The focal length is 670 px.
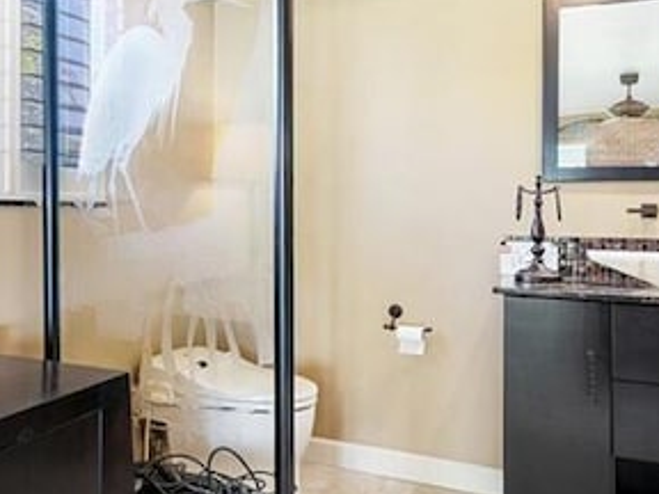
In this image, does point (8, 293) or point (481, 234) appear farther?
point (481, 234)

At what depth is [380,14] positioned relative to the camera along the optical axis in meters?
2.85

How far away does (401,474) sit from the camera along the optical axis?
291 centimetres

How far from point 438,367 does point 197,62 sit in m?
1.63

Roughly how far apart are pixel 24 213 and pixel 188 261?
1.78 ft

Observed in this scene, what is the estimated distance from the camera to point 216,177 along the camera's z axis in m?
1.94

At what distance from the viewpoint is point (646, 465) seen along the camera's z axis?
248 cm

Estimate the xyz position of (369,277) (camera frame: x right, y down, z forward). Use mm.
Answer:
(167, 131, 2944)

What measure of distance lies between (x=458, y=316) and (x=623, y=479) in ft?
2.65

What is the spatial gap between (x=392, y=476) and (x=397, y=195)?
1.20 metres

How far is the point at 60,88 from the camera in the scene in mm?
1946

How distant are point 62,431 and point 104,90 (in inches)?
41.7

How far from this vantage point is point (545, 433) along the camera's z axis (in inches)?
87.5

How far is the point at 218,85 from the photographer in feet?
6.28

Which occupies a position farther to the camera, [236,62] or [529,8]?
[529,8]

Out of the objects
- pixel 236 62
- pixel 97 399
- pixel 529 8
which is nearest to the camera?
pixel 97 399

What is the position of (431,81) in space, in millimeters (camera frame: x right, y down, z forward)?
(417, -694, 2787)

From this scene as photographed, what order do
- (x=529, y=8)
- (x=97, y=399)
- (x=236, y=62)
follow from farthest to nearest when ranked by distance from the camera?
(x=529, y=8) → (x=236, y=62) → (x=97, y=399)

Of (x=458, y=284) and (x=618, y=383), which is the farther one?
(x=458, y=284)

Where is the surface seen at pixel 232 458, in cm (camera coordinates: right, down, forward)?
(-30, 63, 202)

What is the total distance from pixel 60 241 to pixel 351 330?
142cm

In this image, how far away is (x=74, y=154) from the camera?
1.97 metres

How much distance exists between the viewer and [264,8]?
1750 mm
